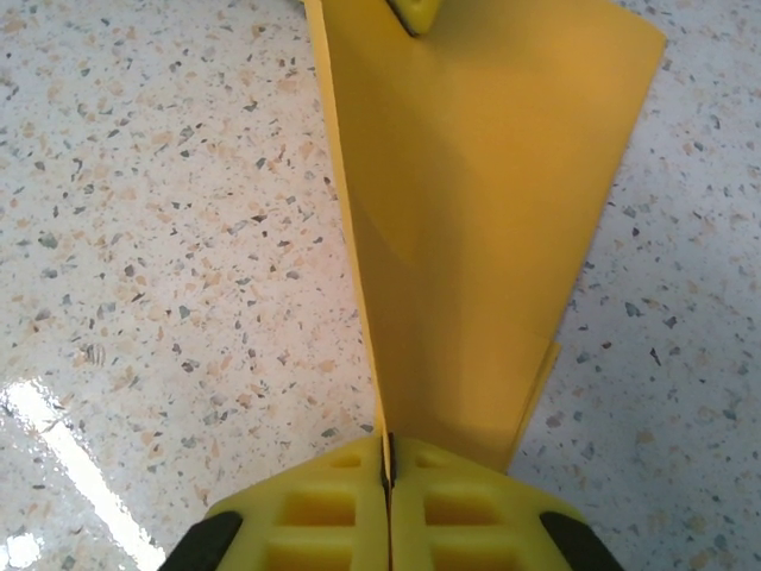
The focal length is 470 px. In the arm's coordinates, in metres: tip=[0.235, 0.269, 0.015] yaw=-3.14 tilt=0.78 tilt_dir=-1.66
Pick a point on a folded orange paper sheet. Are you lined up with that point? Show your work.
Folded orange paper sheet: pixel (476, 238)
Going straight down, the gripper lands at: (386, 462)
Offset right in the picture ~ 0.022 m
Offset up in the picture ~ 0.051 m
Picture right, in the arm's axes = (cos(yaw), sin(yaw)) = (cos(-3.14), sin(-3.14)) = (-1.000, -0.002)
Picture up, in the arm's axes = (-sin(yaw), cos(yaw)) = (0.002, -1.000)
Move = offset right * picture right + offset up * picture up = 0.022 * (-1.000, -0.002) + 0.051 * (0.002, -1.000) = (-0.022, -0.051) m
Target = tip + move = (0.235, 0.269) + (-0.022, -0.051) = (0.213, 0.218) m
Length of the move = sqrt((-0.022)**2 + (-0.051)**2) = 0.056 m
Lined up (within 0.02 m)? 0.056 >= 0.02, so no
